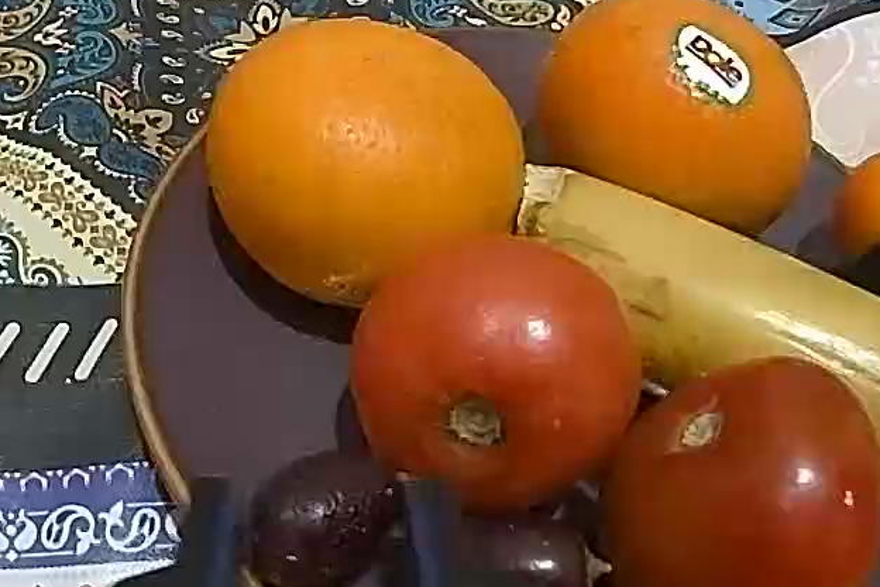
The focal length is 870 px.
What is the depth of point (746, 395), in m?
0.117
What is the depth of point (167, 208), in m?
0.176
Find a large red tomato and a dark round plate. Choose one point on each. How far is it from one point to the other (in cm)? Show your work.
Large red tomato: pixel (494, 363), depth: about 12.4 cm
Dark round plate: pixel (236, 363), depth: about 15.9 cm
Gap across the image: about 4.1 cm
Depth gap = 15.9 - 12.4 = 3.5 cm
Straight-line distance = sqrt(gap across the image^2 + depth gap^2) = sqrt(4.1^2 + 3.5^2) = 5.4 cm
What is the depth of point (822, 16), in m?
0.252
